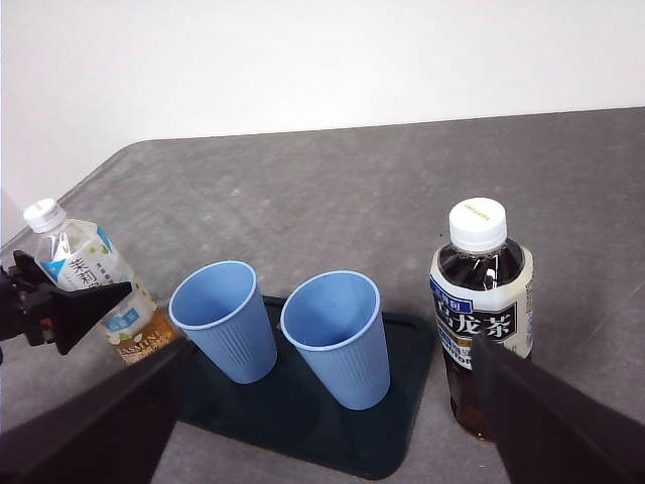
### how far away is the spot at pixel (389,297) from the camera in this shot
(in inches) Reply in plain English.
Measured from the camera, the spot at pixel (389,297) is 19.5 inches away.

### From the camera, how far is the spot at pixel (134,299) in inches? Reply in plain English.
Along the camera's viewing axis, the spot at pixel (134,299) is 18.2 inches out.

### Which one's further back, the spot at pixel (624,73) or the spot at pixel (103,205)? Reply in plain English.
Comparing the spot at pixel (103,205) and the spot at pixel (624,73), the more distant object is the spot at pixel (103,205).

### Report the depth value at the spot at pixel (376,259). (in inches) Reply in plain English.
The spot at pixel (376,259) appears at a camera distance of 21.6 inches.

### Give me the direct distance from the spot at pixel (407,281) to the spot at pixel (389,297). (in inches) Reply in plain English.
In the real scene, the spot at pixel (407,281) and the spot at pixel (389,297) are separated by 1.2 inches, point to point.

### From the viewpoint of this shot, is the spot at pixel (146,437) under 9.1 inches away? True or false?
True

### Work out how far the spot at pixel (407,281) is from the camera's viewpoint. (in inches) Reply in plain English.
The estimated depth of the spot at pixel (407,281) from the camera is 20.0 inches.

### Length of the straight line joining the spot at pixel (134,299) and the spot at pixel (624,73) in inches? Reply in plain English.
The Euclidean distance from the spot at pixel (134,299) to the spot at pixel (624,73) measures 26.9 inches.

